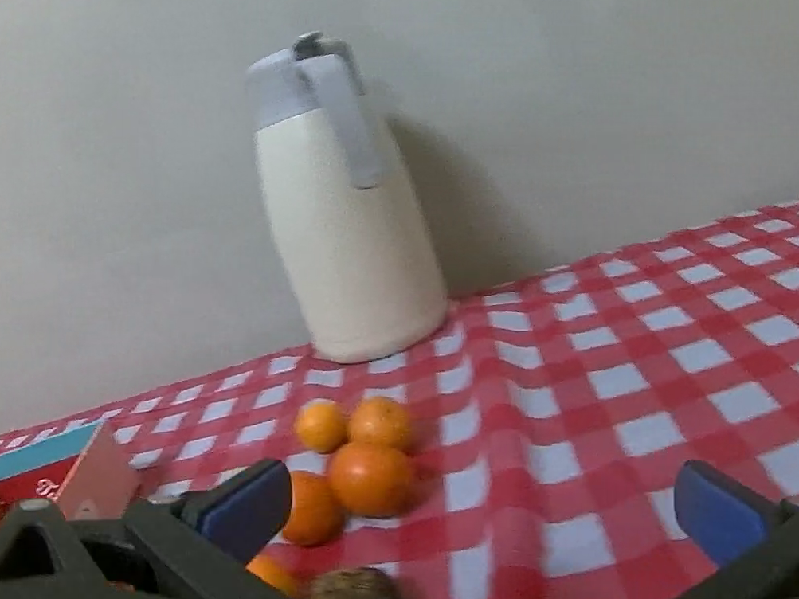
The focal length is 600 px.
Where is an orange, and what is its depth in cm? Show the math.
Position in the image: (373, 479)
Edges: (327, 473), (413, 487)
Size in the image = √((413 − 327)² + (487 − 473)²) = 87 px
True size ≈ 4.5 cm
Depth = focal length × true size / size in the image = 600 × 4.5 / 87 = 31.0 cm
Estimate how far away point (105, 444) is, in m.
0.358
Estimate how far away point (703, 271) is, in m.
0.476
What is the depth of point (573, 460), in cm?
29.9
